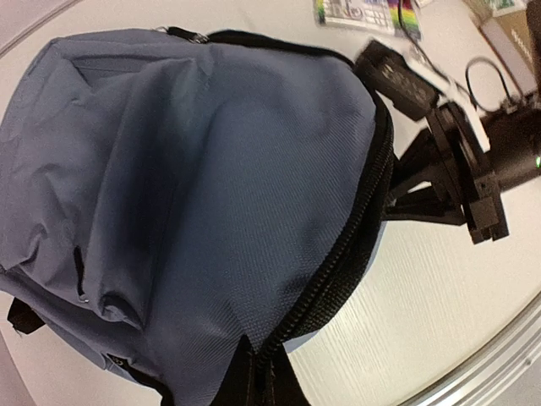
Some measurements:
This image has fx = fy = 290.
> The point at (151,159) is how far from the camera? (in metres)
~0.228 metres
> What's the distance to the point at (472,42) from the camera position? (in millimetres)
~307 millimetres
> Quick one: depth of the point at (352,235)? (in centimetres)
~9.9 centimetres
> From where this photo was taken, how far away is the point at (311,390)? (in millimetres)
~262 millimetres
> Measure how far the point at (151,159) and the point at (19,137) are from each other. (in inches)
~7.0 inches
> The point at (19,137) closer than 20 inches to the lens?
yep
